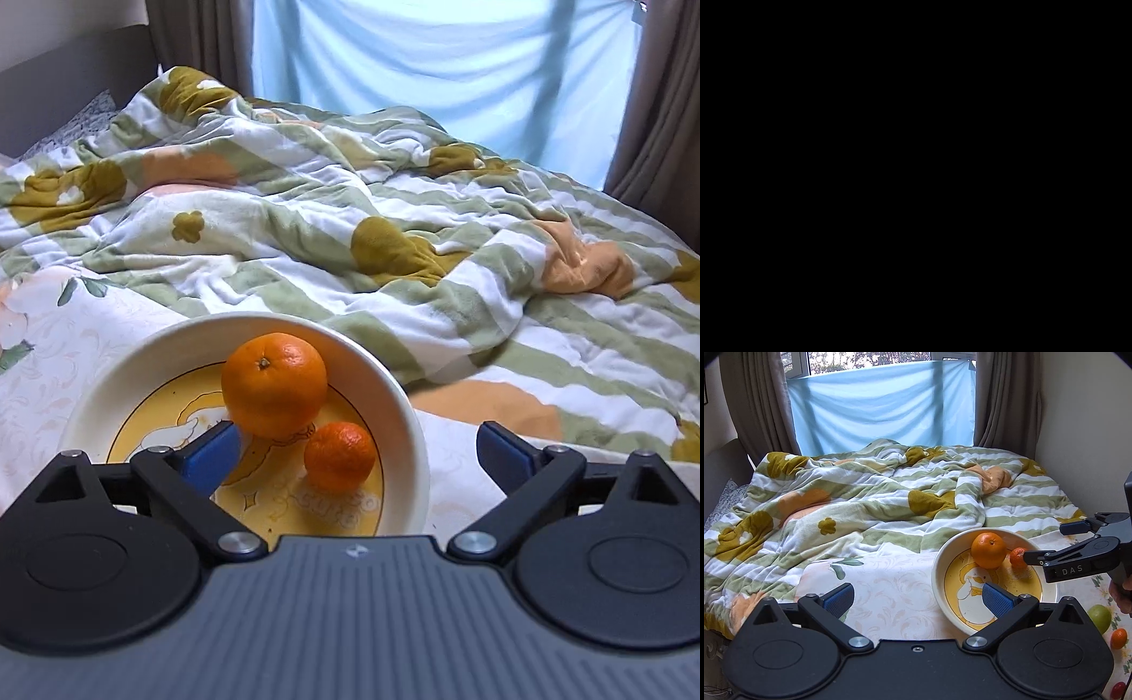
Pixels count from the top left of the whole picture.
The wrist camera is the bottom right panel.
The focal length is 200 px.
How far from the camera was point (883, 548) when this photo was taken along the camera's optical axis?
0.575 meters

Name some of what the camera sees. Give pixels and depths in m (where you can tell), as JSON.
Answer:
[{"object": "rumpled striped blanket", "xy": [891, 507], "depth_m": 0.675}, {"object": "bowl", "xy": [941, 564], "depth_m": 0.290}, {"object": "red fruit", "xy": [1118, 689]}, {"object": "green apple", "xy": [1100, 617]}]

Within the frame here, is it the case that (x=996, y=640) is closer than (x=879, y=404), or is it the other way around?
(x=996, y=640)

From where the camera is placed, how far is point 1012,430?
3.685ft

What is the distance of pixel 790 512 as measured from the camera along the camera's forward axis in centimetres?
69.0

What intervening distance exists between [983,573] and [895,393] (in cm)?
129.2

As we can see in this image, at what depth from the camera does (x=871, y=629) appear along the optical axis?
0.247 metres

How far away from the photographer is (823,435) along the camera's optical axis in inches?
46.61

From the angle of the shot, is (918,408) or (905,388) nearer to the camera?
(905,388)

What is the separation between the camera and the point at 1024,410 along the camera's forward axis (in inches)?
38.94

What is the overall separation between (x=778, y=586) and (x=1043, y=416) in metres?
1.601

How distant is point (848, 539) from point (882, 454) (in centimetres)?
58.9

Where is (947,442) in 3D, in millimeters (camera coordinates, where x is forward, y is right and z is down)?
(1346, 215, -711)

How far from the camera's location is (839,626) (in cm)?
6.9

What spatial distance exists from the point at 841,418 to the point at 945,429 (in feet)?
2.449

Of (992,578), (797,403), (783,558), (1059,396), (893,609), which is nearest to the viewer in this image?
(893,609)

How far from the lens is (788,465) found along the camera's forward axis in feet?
2.472

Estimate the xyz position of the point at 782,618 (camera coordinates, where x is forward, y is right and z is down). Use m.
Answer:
(0.068, -0.060, 0.035)
